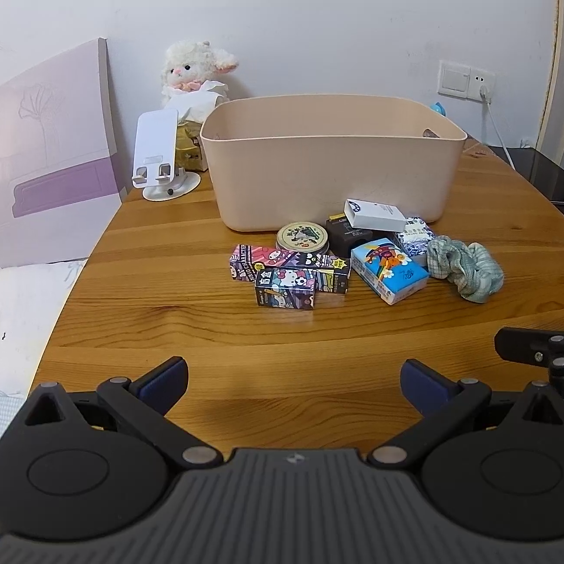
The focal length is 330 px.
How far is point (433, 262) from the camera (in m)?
0.292
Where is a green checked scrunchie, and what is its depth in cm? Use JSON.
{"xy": [467, 268], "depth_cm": 25.9}
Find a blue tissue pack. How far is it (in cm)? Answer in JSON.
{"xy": [388, 267], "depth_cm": 28.9}
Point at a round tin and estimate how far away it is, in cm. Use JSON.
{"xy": [303, 237], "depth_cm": 32.7}
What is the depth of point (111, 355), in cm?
25.1
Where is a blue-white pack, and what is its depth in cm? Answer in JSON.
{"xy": [414, 234], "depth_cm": 32.5}
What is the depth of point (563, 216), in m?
0.411
